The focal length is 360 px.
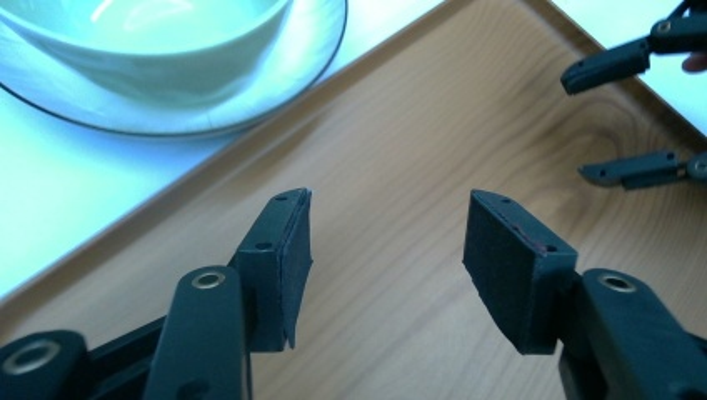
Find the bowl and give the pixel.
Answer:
(150,42)

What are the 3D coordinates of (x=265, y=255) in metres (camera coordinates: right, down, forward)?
(-0.018, 0.011, 0.073)

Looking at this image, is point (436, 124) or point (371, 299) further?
point (436, 124)

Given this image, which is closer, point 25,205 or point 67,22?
point 25,205

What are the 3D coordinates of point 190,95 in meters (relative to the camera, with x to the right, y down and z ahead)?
(-0.084, -0.054, 0.185)

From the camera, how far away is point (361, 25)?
0.761 ft

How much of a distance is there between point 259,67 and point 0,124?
122 millimetres

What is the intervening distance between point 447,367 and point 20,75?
0.23 meters

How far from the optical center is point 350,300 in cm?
17.3

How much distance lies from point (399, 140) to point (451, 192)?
1.63 inches

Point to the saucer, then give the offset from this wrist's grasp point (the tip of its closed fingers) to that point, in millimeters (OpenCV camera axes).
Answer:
[275,75], offset (-52, -76, 86)

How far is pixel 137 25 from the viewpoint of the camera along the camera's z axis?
194 mm

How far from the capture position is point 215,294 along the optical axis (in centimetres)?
6.5

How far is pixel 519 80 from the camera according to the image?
243mm

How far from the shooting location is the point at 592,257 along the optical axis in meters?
0.21

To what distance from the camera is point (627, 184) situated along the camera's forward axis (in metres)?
0.18

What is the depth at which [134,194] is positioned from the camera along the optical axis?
0.556 ft

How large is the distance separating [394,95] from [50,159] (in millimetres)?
178
